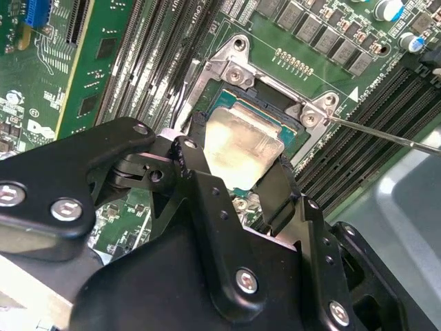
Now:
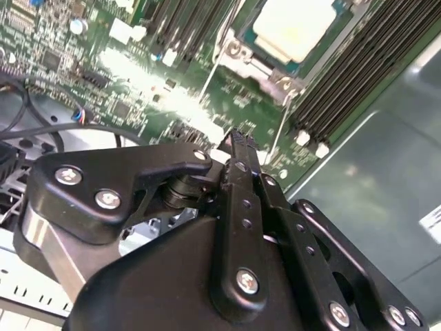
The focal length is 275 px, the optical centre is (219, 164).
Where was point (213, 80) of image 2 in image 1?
hidden
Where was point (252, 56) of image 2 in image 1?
hidden
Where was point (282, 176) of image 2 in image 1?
hidden
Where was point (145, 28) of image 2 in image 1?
hidden
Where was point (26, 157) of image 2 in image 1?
out of view
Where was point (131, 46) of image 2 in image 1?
hidden
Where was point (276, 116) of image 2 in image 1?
hidden
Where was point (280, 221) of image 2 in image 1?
on the gripper
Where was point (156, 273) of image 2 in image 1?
on the gripper
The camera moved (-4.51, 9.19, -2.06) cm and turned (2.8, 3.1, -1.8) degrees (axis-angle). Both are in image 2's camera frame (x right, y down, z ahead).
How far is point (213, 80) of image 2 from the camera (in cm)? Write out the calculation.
Match in image 1: hidden, so can't triangulate
Estimated depth ≈ 20.4 cm
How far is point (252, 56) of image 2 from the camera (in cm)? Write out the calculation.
Match in image 1: hidden, so can't triangulate
Estimated depth ≈ 19.0 cm
